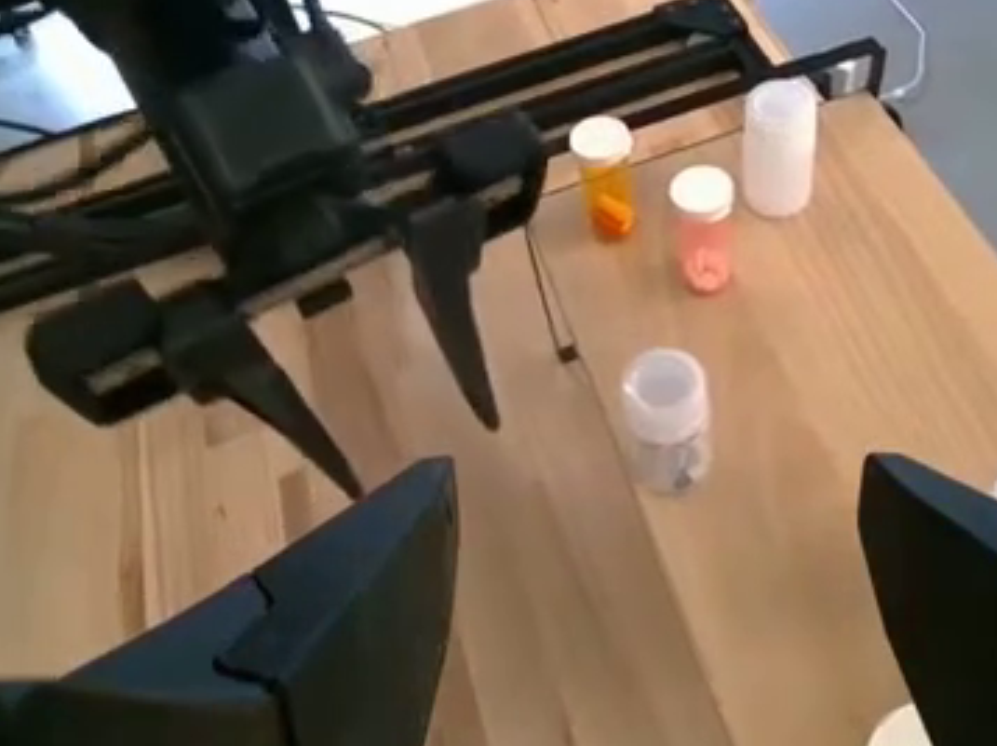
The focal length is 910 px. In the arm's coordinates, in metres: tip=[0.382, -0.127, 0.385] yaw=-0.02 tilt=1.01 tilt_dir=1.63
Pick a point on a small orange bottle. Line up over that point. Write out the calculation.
Small orange bottle: at (599, 138)
Where the gripper would land: below the picture
Gap right in the picture ~ -0.030 m
Gap up in the picture ~ 0.272 m
Picture right, in the arm's axes = (cos(yaw), sin(yaw)) = (cos(-0.02), sin(-0.02)) = (1.000, -0.020)
Picture up, in the arm's axes = (-sin(yaw), cos(yaw)) = (0.020, 1.000)
Move = gap right * picture right + gap up * picture up = -0.030 * (1.000, -0.020) + 0.272 * (0.020, 1.000) = (-0.025, 0.273) m
Target = tip + move = (0.382, -0.127) + (-0.025, 0.273) = (0.357, 0.146) m
Length of the move = sqrt((-0.025)**2 + 0.273**2) = 0.274 m
Lined up already (within 0.02 m)? 0.274 >= 0.02, so no
